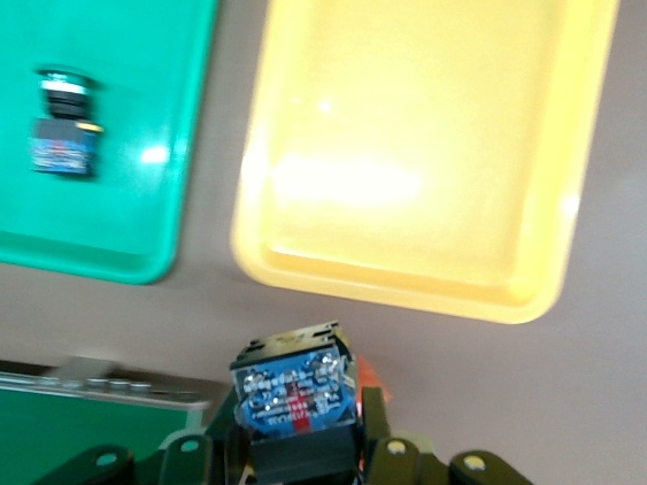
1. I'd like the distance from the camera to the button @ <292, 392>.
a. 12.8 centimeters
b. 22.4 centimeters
a
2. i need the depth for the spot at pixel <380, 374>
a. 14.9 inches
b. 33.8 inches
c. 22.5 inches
a
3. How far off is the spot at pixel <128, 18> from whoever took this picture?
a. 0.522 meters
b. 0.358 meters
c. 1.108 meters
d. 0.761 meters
b
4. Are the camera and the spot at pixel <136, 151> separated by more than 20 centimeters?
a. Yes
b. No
a
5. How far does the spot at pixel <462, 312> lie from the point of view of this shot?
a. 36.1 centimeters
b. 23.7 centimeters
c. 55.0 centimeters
a
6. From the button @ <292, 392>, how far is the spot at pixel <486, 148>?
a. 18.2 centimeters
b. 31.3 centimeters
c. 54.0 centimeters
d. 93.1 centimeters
b
